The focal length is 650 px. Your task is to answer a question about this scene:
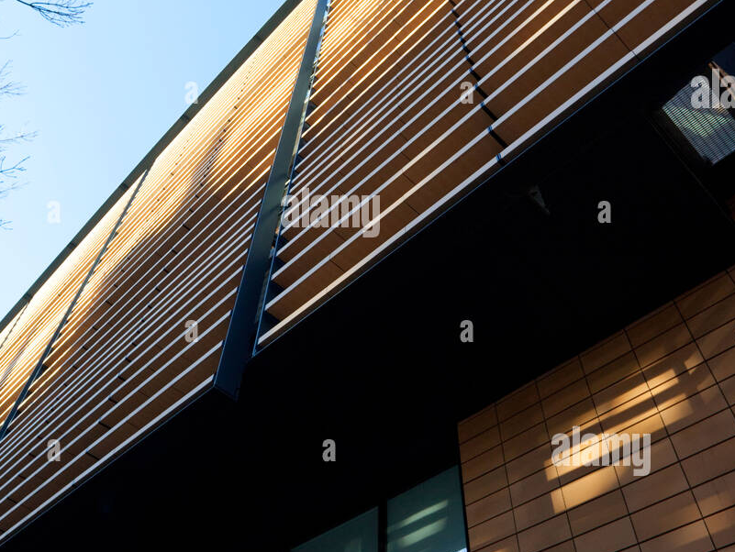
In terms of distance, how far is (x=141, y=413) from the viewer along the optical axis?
5438 millimetres

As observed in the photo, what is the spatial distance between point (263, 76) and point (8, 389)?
7153 millimetres

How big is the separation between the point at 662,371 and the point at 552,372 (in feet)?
2.63

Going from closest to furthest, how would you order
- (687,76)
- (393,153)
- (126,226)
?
1. (687,76)
2. (393,153)
3. (126,226)

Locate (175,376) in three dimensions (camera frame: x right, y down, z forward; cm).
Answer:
(-169, 88, 562)

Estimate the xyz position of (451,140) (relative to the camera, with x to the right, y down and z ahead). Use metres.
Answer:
(0.58, -0.94, 4.50)

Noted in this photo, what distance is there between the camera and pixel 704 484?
338 cm

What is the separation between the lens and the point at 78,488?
5175 mm

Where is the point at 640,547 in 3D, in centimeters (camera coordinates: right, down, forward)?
(136, 137, 339)

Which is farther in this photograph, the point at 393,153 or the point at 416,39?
the point at 416,39

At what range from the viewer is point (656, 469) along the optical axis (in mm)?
3608

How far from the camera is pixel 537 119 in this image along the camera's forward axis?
3976 mm

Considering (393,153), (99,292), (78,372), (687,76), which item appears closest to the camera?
(687,76)

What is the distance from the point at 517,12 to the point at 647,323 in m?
2.50

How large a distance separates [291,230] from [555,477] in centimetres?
295

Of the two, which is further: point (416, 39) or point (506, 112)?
point (416, 39)

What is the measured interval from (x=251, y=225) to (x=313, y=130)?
128 cm

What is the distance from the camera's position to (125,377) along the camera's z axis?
6520 millimetres

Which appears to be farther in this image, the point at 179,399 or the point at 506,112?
the point at 179,399

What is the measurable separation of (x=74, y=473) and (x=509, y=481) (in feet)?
12.7

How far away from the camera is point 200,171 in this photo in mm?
10332

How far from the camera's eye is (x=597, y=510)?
3.68m

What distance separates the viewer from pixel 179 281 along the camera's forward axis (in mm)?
7334
